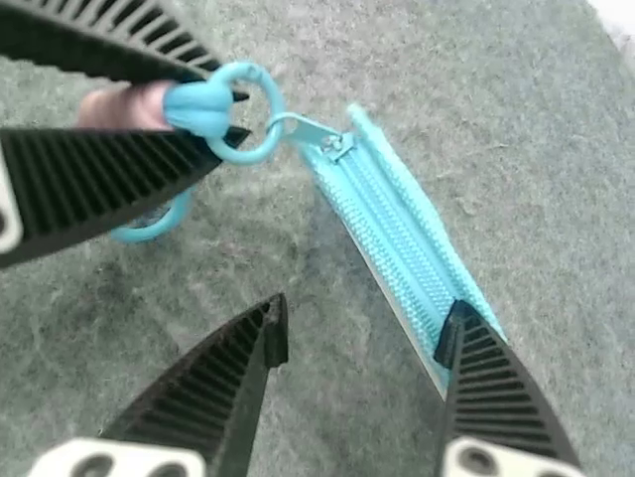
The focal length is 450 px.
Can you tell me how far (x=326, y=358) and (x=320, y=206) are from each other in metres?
0.078

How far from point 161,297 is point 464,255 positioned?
0.170 metres

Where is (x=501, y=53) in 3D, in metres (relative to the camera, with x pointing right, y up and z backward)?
(0.125, 0.133, -0.323)

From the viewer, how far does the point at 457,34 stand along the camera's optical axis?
0.311m

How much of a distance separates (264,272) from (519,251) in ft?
0.541

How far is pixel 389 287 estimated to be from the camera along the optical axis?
15.5 cm

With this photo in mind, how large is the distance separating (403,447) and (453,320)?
12.7cm

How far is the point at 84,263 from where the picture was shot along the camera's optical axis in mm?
189

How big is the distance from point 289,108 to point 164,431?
7.74 inches

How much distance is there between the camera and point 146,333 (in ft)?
0.629

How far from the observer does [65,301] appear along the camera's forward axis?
18.4 cm

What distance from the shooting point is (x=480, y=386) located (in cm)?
9.4

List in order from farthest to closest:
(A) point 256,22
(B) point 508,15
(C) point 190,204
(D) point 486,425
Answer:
(B) point 508,15, (A) point 256,22, (C) point 190,204, (D) point 486,425

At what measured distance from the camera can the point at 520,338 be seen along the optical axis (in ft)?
0.874

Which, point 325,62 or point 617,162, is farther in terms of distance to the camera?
point 617,162

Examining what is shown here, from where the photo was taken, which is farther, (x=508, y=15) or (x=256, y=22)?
(x=508, y=15)

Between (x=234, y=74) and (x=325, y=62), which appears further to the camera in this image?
(x=325, y=62)

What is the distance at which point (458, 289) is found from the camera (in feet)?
0.494

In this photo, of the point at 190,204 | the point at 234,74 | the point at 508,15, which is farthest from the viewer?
the point at 508,15

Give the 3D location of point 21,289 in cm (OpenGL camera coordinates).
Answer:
(-12.2, -2.0, -17.9)

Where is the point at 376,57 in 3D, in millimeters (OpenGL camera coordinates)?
(31, 113, -278)

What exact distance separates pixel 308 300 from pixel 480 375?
0.431 feet

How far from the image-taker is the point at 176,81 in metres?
0.113
